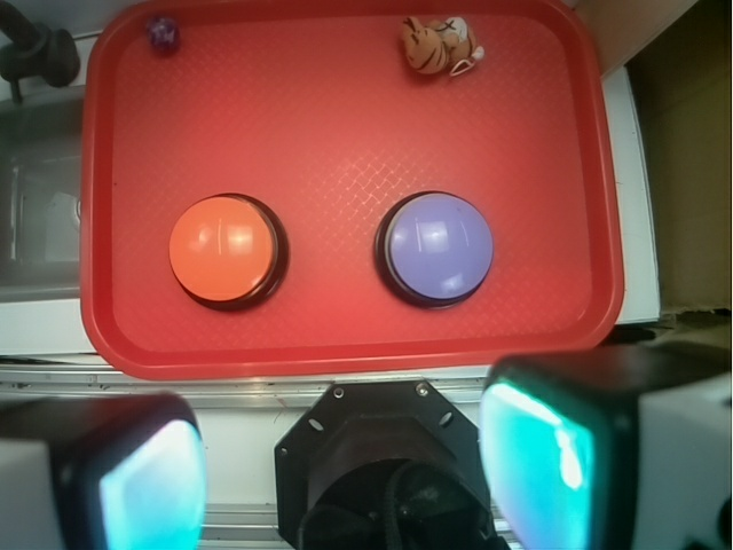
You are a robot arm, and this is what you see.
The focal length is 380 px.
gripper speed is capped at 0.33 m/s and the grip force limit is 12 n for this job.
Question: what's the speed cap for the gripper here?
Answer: 0.33 m/s

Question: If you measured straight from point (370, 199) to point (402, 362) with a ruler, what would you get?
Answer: The distance is about 12.6 centimeters.

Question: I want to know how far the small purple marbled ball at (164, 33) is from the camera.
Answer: Approximately 28.8 centimeters.

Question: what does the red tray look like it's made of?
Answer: textured plastic

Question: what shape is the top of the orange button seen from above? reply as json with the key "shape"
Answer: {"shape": "circle"}

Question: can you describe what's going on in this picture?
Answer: a red tray holds an orange button and a lavender button, with a small purple object and a striped toy animal near its far edge. part of a sink shows on the left, and black gripper parts with glowing teal pads are at the bottom.

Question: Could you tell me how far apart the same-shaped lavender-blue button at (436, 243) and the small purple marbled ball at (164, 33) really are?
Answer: It's about 27.3 centimeters.

